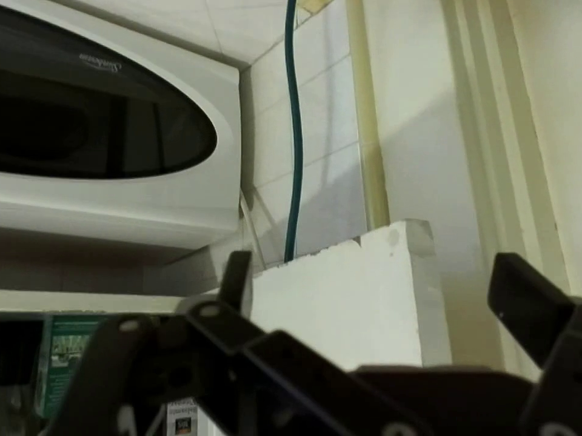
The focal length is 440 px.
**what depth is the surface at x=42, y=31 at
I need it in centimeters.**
Roughly 47.3 cm.

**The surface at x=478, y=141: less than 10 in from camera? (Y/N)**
N

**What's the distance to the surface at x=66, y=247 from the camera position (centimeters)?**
60.9 cm or so.

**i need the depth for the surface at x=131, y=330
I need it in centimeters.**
The camera is 10.4 cm from the surface at x=131, y=330.

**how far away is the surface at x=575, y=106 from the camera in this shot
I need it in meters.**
Close to 0.417 m.

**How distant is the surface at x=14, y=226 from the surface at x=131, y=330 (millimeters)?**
Somewhere around 484 mm.

